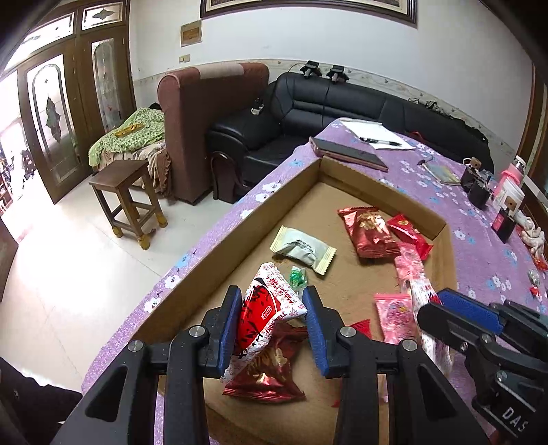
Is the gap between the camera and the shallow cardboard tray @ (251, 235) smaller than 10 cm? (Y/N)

N.

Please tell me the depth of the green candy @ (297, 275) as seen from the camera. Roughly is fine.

16 cm.

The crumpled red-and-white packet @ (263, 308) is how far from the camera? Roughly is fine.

10 cm.

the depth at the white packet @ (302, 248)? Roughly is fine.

18 cm.

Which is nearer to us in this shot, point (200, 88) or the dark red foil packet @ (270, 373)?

The dark red foil packet @ (270, 373).

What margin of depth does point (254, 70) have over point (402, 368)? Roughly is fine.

119 cm.

